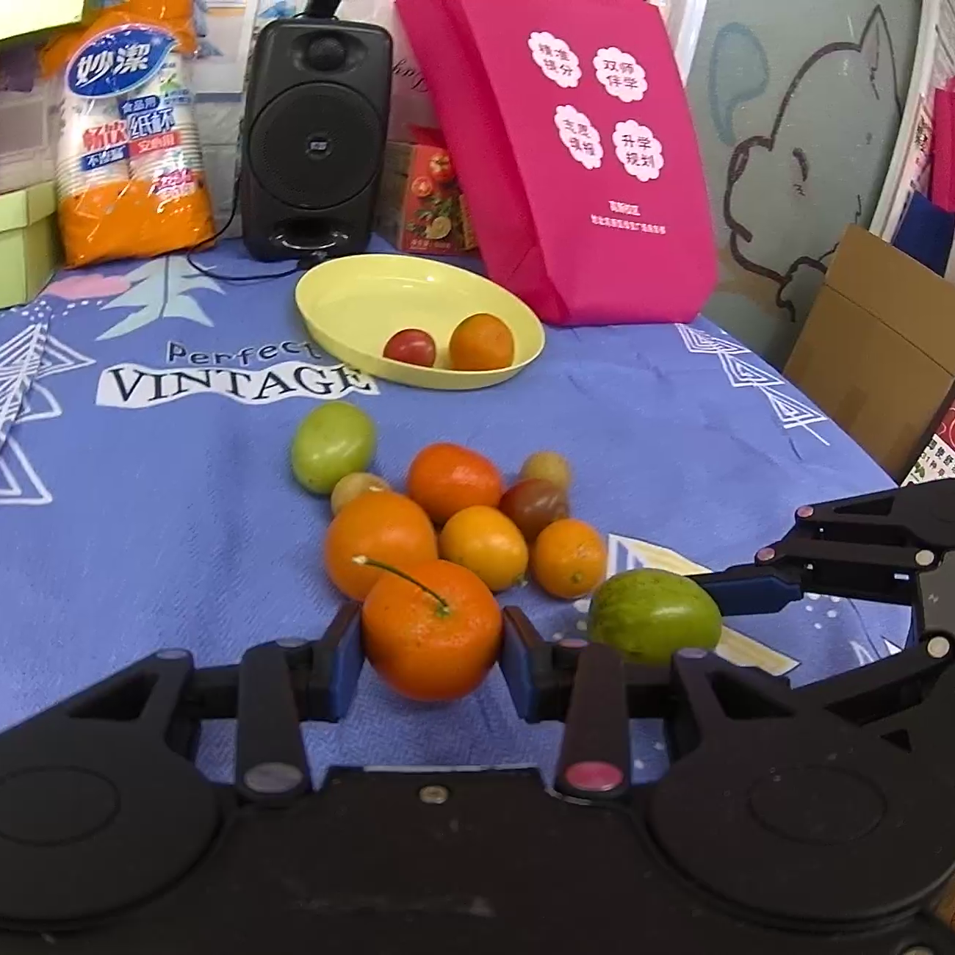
Suppose the black speaker gets nudged to the left in the picture; would it end up more centred?
(1) yes (2) no
Answer: 2
Applying a synthetic depth-of-field filter focused right near the lens, which would lose less detail, the green fruit at (335,439) or the black speaker?
(1) the green fruit (2) the black speaker
Answer: 1
